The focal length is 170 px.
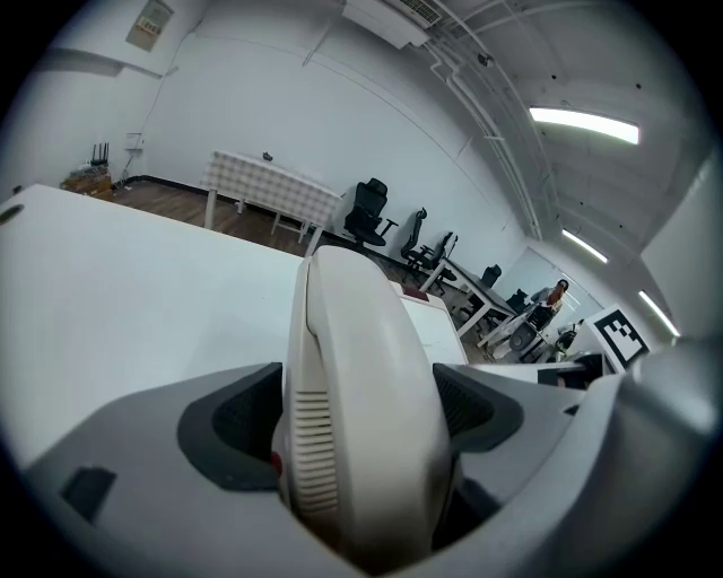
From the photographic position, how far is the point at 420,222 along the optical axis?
2.638m

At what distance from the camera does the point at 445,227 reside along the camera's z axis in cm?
296.4

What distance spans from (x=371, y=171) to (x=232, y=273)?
2.532m

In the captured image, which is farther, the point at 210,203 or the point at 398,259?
the point at 398,259

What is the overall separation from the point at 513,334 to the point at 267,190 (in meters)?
3.195

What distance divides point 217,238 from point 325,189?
1.247 metres

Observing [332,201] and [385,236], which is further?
[385,236]

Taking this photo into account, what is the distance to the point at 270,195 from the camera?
1.061 m

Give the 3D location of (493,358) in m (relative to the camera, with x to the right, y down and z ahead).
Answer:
(2.049, 1.152, 2.128)

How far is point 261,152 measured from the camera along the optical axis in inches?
63.43

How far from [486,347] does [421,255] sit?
1779 mm

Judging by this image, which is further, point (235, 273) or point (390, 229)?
point (390, 229)

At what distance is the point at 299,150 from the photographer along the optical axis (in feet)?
5.708

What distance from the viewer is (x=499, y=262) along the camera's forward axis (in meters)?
4.014

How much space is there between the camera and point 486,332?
2710mm

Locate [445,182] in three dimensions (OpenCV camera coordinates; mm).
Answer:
(1423, -1711, 2436)

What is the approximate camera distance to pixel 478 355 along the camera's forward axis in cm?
199.3
